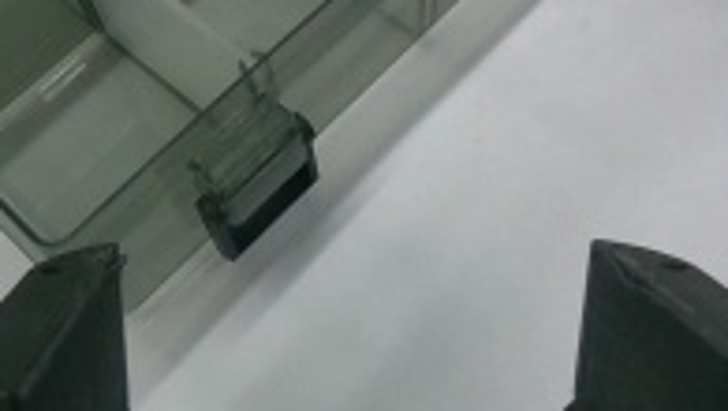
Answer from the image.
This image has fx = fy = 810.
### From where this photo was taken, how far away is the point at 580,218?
~17.5 cm

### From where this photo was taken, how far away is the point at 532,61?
~19.3 cm

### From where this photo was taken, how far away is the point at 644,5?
~19.8 cm

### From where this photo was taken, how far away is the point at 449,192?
~17.8 cm

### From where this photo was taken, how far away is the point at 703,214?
~17.5 cm

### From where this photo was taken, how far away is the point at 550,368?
~16.1 cm

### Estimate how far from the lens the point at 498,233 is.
~17.4 cm

